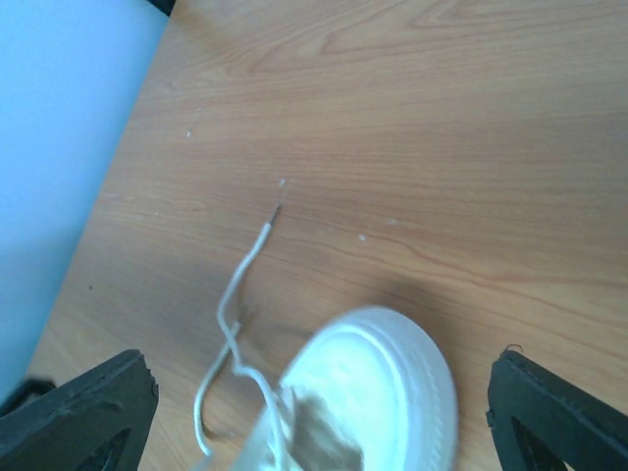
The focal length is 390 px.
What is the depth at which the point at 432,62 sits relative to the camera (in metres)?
0.278

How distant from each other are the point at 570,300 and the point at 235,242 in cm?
26.5

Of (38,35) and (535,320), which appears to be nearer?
(535,320)

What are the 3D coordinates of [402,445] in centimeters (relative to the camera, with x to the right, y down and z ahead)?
(4.0, 9.5, 17.2)

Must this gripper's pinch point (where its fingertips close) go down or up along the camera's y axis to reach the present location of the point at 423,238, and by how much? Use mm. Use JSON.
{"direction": "up", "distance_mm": 31}

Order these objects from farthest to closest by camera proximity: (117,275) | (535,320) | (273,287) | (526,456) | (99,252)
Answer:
(99,252) > (117,275) > (273,287) > (535,320) > (526,456)

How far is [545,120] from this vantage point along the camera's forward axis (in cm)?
21.7

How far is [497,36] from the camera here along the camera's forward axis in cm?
25.1

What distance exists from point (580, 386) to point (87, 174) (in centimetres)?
71.4

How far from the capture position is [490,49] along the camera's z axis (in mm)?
251

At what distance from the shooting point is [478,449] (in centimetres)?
19.1

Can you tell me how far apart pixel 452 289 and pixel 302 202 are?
14.5 cm

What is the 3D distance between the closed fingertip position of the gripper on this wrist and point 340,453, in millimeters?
118

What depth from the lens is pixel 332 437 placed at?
0.632ft

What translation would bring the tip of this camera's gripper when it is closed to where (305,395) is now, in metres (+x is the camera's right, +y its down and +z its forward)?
(-0.006, 0.054, 0.114)

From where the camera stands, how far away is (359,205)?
28.2 cm

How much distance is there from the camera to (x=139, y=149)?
0.568m

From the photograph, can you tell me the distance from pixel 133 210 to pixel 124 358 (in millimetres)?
485

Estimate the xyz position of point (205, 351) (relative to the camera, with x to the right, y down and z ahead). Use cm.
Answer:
(-9.7, 10.4, 34.2)

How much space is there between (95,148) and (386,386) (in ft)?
2.164

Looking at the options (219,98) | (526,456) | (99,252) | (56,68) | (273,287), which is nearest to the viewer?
(526,456)

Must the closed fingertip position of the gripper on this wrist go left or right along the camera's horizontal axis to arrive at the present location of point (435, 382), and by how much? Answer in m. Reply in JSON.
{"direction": "right", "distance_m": 0.057}

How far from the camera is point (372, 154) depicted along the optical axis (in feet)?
0.946

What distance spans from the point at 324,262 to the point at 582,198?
16.4 cm

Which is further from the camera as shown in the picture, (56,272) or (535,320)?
(56,272)

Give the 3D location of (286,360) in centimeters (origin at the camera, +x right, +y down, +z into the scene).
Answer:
(-2.1, 9.3, 28.3)

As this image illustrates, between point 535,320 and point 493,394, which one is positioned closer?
point 493,394
